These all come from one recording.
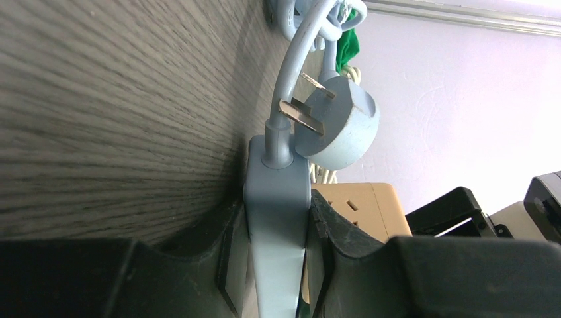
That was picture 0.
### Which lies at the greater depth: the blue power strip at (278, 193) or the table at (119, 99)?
The blue power strip

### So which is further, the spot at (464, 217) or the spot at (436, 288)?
The spot at (464, 217)

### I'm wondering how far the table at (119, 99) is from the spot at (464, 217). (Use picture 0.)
0.240 m

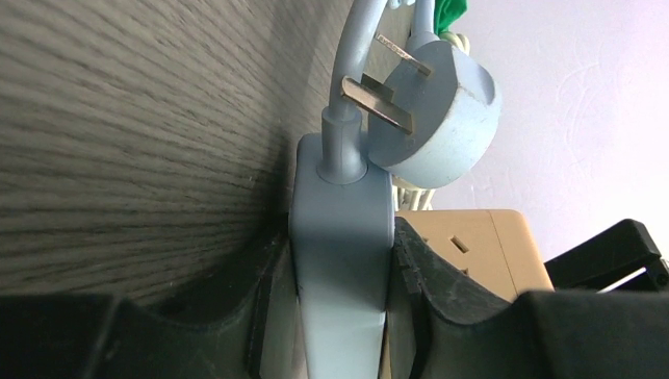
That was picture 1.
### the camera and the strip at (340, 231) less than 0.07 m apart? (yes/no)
No

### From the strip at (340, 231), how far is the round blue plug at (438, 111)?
0.038 m

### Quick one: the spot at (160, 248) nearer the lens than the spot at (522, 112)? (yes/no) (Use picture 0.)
Yes

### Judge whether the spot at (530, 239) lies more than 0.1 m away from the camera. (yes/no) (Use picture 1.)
Yes

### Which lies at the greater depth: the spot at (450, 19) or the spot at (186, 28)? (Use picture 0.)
The spot at (450, 19)

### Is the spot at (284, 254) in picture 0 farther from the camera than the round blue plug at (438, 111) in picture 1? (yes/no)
Yes

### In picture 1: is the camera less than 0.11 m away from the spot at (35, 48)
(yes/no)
Yes

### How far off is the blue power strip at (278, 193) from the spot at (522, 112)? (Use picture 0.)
0.820 m

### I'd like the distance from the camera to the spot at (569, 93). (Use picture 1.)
0.698 m

